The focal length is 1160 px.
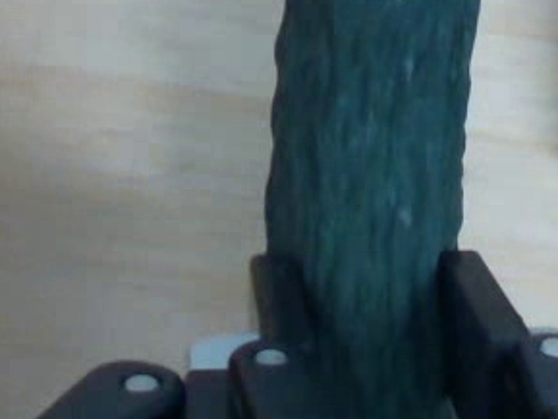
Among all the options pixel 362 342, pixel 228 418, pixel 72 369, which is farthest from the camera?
pixel 72 369

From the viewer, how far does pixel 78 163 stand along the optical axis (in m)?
0.271

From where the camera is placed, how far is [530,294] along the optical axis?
0.918 feet

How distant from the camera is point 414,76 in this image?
7.39 inches

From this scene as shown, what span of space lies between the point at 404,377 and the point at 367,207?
0.088 ft

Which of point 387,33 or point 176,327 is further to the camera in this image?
point 176,327

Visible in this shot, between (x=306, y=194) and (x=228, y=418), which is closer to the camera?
(x=228, y=418)

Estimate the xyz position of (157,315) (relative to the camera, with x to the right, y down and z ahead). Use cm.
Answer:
(-2.8, 2.5, 26.9)

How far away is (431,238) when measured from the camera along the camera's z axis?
187 millimetres

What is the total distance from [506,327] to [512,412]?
0.57 inches

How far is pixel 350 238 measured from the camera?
18.4 centimetres

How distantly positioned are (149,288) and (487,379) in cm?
12.6

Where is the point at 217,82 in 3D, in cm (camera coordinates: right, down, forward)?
(-1.5, -3.0, 27.6)

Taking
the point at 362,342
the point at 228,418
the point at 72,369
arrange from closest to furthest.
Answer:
the point at 228,418 < the point at 362,342 < the point at 72,369

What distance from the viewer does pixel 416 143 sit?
18.7 centimetres

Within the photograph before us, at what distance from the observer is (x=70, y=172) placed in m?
0.270

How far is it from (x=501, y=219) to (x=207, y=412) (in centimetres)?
15.0

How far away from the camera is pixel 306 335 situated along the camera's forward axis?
16.0 cm

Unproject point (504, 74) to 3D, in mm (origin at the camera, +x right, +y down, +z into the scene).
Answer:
(54, -32, 284)

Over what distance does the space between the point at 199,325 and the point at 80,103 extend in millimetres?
59

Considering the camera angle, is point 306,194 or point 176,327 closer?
point 306,194

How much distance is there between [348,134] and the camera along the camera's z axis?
0.186 meters
